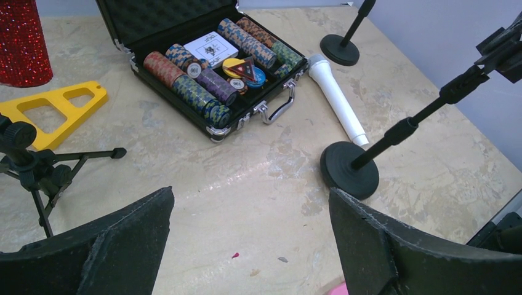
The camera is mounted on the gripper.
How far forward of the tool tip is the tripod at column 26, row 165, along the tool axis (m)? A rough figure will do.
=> ~0.07 m
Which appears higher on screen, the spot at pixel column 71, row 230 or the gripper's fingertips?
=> The gripper's fingertips
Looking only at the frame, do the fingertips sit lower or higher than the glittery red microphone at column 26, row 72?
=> Lower
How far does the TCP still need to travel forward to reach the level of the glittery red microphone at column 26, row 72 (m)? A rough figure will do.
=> ~0.11 m
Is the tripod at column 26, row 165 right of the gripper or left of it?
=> Left
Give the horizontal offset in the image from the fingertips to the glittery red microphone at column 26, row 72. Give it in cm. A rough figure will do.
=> Left by 18 cm
